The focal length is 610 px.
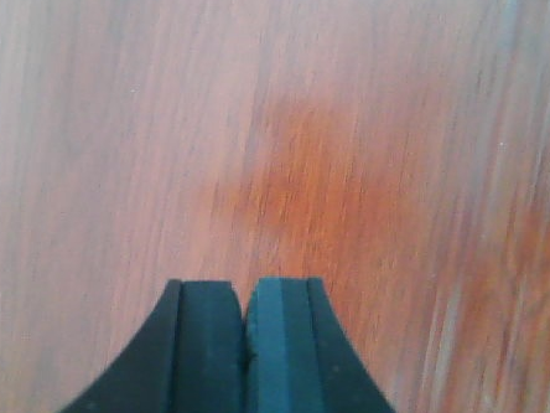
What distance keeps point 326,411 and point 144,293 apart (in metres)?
0.212

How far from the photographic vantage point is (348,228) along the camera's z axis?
0.269m

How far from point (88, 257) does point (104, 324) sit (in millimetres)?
32

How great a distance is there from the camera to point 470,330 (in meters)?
0.270

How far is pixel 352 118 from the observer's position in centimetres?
25.9

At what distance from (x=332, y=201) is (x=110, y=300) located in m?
0.110

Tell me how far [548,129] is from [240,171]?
0.412ft

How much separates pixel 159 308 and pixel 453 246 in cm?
19.0

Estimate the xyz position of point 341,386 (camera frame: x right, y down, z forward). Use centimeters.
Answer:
(0.9, 2.3, 8.3)

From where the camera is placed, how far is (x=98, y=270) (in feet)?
0.909

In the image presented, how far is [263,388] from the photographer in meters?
0.081

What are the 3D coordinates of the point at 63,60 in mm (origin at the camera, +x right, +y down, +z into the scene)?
(-90, -63, 256)

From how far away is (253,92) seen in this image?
0.256 m

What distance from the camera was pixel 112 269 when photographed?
277 mm

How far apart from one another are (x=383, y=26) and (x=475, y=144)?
61 mm

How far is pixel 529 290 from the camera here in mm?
265

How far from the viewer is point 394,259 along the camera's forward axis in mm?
270

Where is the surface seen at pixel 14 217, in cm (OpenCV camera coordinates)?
(-11.7, 0.5, 27.3)
